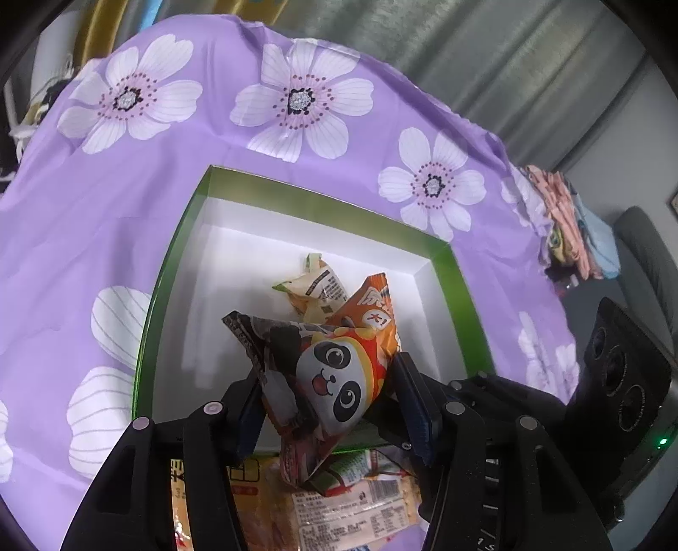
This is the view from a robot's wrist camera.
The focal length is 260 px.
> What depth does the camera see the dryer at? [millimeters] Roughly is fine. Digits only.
dryer not found
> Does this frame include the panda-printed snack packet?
yes
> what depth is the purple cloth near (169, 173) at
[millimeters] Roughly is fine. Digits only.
234
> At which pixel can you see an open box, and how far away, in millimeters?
(322, 204), 230 mm
